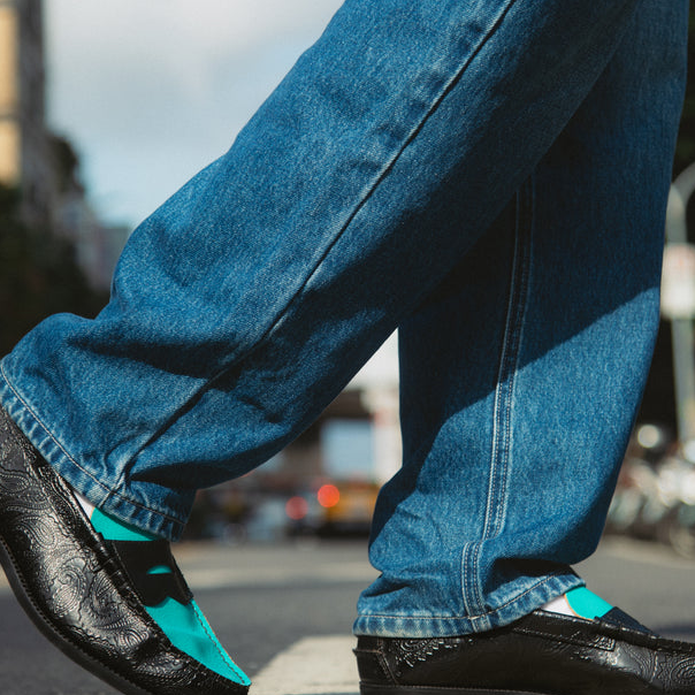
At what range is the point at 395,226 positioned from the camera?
144 centimetres

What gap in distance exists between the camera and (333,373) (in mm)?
1467

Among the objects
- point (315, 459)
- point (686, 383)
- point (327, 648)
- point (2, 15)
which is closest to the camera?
point (327, 648)

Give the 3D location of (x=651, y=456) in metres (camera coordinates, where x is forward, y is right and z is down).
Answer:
(15.28, 3.56, 1.27)

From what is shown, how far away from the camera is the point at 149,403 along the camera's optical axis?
4.60 feet

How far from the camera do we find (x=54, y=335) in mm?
1459

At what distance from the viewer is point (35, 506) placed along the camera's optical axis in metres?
1.43

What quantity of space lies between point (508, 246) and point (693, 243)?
26.1 m

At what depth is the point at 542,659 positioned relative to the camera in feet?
5.09

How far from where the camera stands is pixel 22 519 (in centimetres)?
143

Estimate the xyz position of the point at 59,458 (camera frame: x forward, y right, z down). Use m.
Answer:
(1.42, -0.32, 0.12)

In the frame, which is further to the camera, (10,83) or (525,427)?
(10,83)

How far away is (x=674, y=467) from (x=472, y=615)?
39.0 ft

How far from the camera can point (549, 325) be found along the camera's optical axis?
1.67 metres

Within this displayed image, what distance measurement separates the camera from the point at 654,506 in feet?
46.2

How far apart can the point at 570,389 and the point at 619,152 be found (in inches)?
12.8

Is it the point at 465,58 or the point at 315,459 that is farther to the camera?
the point at 315,459

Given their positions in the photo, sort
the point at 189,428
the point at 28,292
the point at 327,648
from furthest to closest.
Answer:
the point at 28,292 → the point at 327,648 → the point at 189,428

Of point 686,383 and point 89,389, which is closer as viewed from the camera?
point 89,389

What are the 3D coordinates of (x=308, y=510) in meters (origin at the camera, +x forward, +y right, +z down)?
(30.05, -0.89, 3.76)

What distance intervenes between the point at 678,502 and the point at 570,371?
11278 millimetres

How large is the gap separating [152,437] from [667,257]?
1956cm

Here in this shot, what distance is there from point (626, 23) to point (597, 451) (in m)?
0.51
